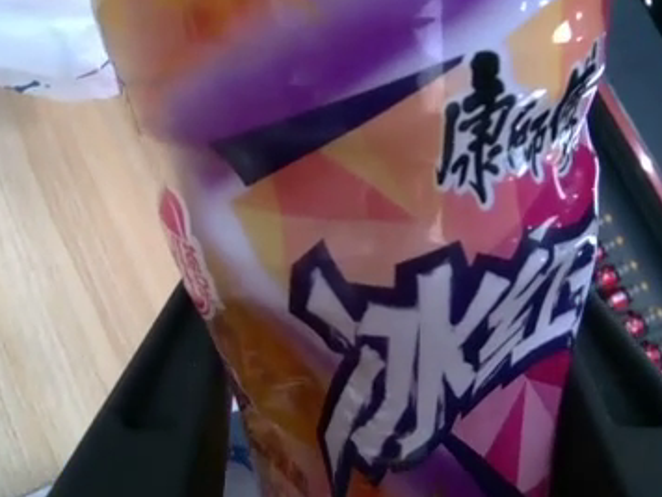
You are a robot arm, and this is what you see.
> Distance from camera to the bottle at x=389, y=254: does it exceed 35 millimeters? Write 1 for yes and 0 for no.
1
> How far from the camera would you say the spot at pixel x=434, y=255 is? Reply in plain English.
By my estimate, the spot at pixel x=434, y=255 is 65 millimeters from the camera.
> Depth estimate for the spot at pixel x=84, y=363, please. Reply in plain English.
The spot at pixel x=84, y=363 sits 230 millimeters from the camera.
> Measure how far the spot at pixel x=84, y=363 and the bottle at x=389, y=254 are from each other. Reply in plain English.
Taking depth into account, the spot at pixel x=84, y=363 and the bottle at x=389, y=254 are 199 millimeters apart.
